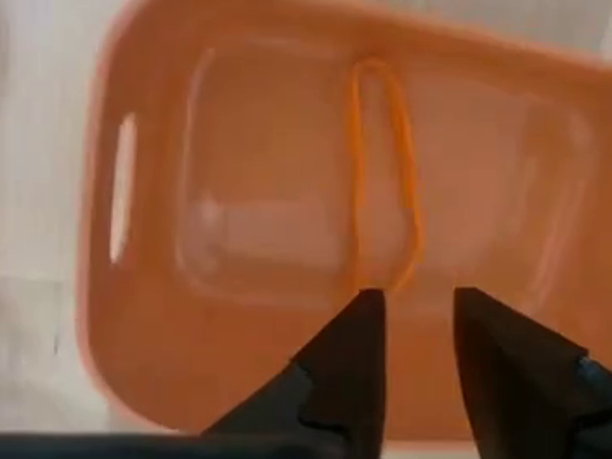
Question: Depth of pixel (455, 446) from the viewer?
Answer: 14.4 centimetres

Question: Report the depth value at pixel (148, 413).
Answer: 13.0 centimetres

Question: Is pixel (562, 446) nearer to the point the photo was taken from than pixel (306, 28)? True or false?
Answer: true

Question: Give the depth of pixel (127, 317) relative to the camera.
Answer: 13.7 centimetres

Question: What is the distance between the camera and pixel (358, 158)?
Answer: 17.2 centimetres

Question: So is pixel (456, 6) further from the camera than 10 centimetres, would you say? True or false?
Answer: true

